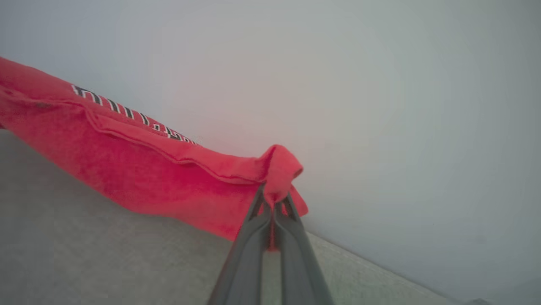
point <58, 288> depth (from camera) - 5.1 in.
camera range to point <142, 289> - 5.5 in.
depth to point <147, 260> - 6.2 in.
